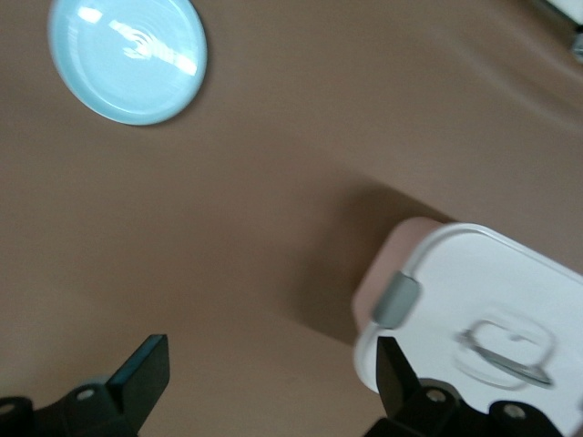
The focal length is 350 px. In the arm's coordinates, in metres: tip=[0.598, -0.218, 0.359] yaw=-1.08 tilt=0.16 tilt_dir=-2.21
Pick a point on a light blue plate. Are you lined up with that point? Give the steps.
Light blue plate: at (130, 56)
Spot straight below the gripper: (270, 208)
Gap right in the picture ~ -0.171 m
Gap up in the picture ~ 0.207 m
Picture right, in the arm's axes = (cos(yaw), sin(yaw)) = (cos(-1.08), sin(-1.08)) = (0.471, -0.882)
Picture up, in the arm's axes = (-sin(yaw), cos(yaw)) = (0.882, 0.471)
Move = gap right * picture right + gap up * picture up = -0.171 * (0.471, -0.882) + 0.207 * (0.882, 0.471) = (0.102, 0.248) m
Goal = tip + move = (0.598, -0.218) + (0.102, 0.248) = (0.700, 0.030) m
Distance to move = sqrt(0.102**2 + 0.248**2) = 0.268 m
Lined up (within 0.02 m)? 0.268 >= 0.02, so no
